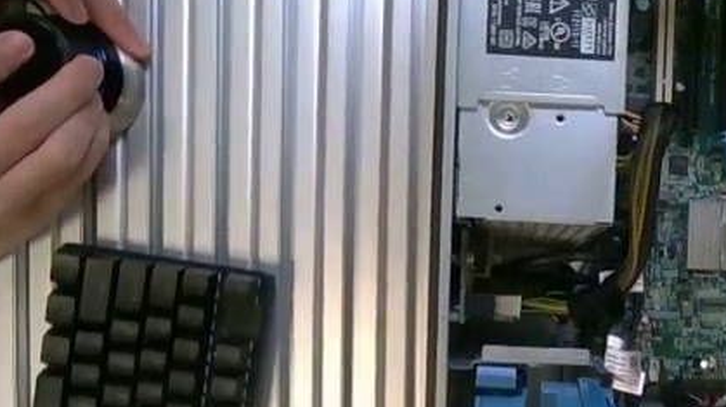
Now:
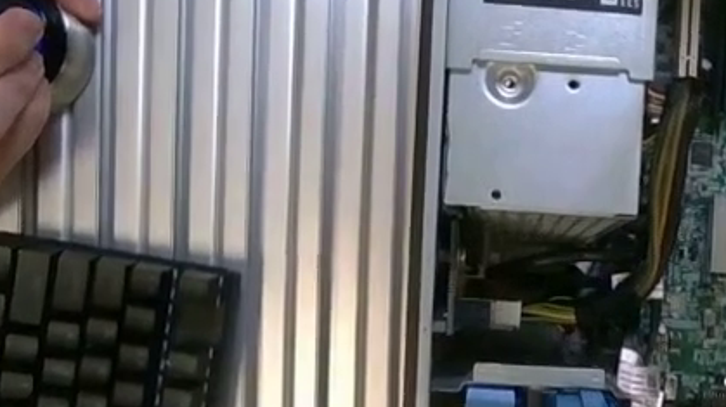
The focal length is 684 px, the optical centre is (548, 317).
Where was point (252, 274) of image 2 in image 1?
[284, 276]
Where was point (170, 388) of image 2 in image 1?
[218, 377]
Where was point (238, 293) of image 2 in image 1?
[273, 292]
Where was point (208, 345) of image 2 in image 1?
[249, 339]
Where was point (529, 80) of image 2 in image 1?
[524, 115]
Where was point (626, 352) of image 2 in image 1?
[612, 338]
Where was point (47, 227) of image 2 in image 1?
[105, 238]
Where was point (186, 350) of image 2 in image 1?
[230, 343]
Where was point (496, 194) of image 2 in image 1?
[498, 208]
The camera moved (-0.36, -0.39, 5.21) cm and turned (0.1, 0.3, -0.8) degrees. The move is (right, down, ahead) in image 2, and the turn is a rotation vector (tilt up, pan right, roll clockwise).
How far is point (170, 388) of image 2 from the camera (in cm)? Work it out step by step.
Same point in image 1: (218, 377)
Lens distortion: small
Without the rotation = (218, 377) rotated by (-0.1, -0.3, 0.8) degrees = (213, 374)
Parallax in x = 213 − 170 = 43 px
Pixels from centre = 213 − 548 = -335 px
Depth = (focal length × move right − pixels from centre × move ahead) / parallax = (684 × (-0.36) − (-335) × 5.21) / 43 = (-246.24 − (-1745.35)) / 43 = 1499.11 / 43 = 34.9 cm
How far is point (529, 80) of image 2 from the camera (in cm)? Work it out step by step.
Same point in image 1: (524, 115)
Lens distortion: small
Without the rotation = (524, 115) rotated by (-0.1, -0.3, 0.8) degrees = (523, 116)
Parallax in y = 116 − 80 = 36 px
Pixels from centre = 116 − 317 = -201 px
Depth = (focal length × move down − pixels from centre × move ahead) / parallax = (684 × (-0.39) − (-201) × 5.21) / 36 = (-266.76 − (-1047.21)) / 36 = 780.45 / 36 = 21.7 cm
